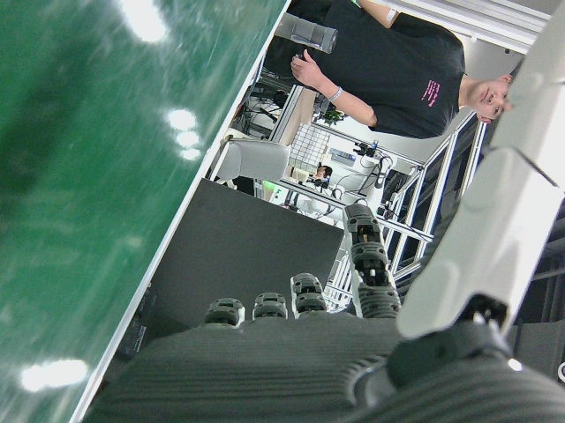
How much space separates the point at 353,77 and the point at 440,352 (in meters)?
1.577

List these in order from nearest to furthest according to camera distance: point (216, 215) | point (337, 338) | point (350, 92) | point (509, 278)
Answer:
1. point (509, 278)
2. point (337, 338)
3. point (216, 215)
4. point (350, 92)

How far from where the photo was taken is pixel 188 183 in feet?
0.874

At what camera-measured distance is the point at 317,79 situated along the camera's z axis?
152.0 centimetres

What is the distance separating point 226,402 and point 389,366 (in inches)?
1.47

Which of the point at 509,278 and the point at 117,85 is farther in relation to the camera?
the point at 117,85

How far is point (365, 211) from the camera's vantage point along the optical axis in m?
0.239

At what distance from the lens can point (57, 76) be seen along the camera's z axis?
10.4cm

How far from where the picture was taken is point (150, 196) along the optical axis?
0.682 feet

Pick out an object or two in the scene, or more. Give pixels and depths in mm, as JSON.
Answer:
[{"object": "black shirt", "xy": [396, 71], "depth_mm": 1536}]

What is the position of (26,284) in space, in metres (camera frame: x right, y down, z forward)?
(-0.081, 0.022, 0.128)

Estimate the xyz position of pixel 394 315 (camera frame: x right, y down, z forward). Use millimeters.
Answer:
(50, 46, 184)

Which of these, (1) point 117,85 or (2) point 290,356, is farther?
(1) point 117,85

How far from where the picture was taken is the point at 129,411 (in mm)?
91

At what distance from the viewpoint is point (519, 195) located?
0.083 metres

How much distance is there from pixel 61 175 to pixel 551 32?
13.8 centimetres

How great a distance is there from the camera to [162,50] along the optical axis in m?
0.154
